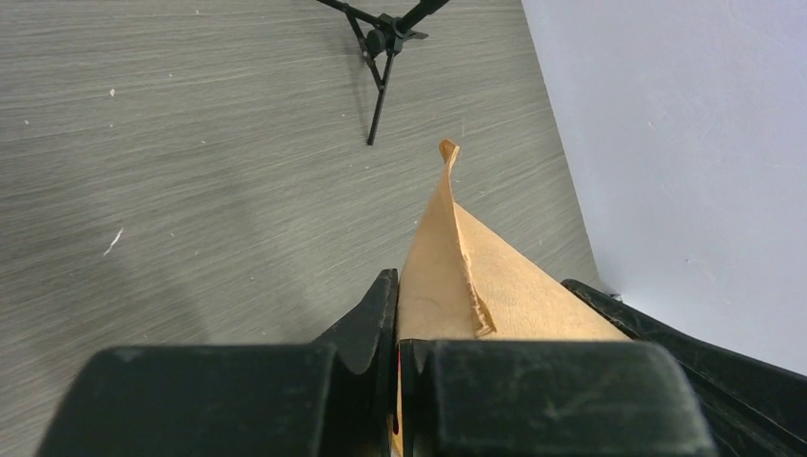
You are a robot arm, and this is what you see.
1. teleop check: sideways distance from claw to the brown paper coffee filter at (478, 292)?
Right 2.2 cm
